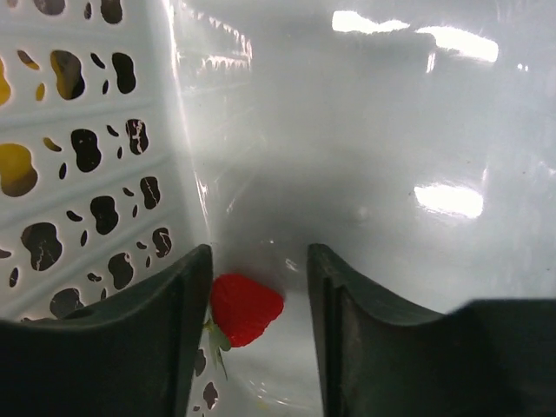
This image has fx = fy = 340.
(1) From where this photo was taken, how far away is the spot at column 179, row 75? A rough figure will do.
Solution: roughly 133mm
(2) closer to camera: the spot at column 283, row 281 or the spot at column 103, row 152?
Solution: the spot at column 103, row 152
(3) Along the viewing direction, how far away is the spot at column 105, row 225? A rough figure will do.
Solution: roughly 108mm
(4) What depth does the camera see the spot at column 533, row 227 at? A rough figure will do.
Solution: roughly 122mm
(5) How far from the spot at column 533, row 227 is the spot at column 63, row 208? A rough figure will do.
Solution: roughly 155mm
